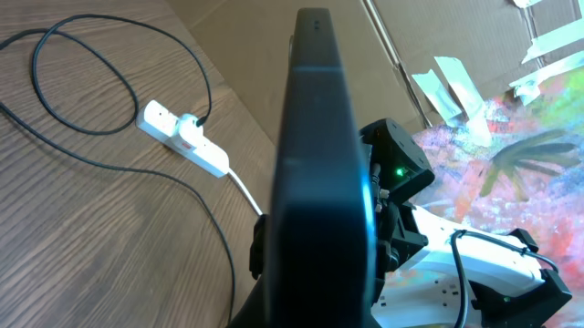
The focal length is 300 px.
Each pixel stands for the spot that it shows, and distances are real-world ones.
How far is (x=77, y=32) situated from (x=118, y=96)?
0.391 feet

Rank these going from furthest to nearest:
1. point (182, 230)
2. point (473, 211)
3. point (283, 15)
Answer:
point (473, 211) → point (283, 15) → point (182, 230)

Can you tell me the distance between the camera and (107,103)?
0.476 meters

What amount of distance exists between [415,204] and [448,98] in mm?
388

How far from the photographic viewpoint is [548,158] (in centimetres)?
89.7

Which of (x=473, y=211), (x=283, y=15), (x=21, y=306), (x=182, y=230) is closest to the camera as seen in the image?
(x=21, y=306)

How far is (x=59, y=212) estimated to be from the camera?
1.143ft

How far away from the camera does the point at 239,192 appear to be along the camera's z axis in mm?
680

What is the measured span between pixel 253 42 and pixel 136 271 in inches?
25.17

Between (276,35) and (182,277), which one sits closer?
(182,277)

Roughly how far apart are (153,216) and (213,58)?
1.793 feet

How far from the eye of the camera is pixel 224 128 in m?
0.743

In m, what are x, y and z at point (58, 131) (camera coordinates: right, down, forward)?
(-0.311, -0.044, 0.389)

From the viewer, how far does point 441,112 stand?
85.2 cm

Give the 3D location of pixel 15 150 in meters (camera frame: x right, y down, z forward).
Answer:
(-0.319, -0.016, 0.338)

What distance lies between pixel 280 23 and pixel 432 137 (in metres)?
0.559

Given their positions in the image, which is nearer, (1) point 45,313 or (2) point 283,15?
(1) point 45,313

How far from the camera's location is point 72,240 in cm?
34.7

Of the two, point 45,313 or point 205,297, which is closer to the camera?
point 45,313

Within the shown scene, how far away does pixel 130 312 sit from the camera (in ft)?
1.202

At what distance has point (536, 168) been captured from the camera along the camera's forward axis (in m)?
0.918

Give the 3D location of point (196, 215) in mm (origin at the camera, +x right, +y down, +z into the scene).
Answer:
(-174, 92, 534)

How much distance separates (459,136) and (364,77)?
1.151 ft
